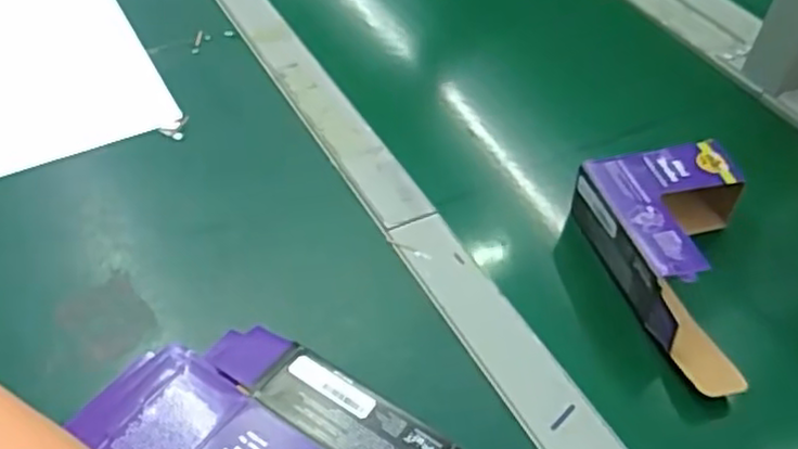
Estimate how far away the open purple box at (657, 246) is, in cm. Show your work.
Opposite edges: (707, 139), (707, 397)
Actual size ≈ 15.5 cm
Apparent size = 397 - 139 = 258 px
Focal length ≈ 780 px
Distance from the camera = focal length · actual size / apparent size = 780 · 15.5 / 258 = 46.9 cm
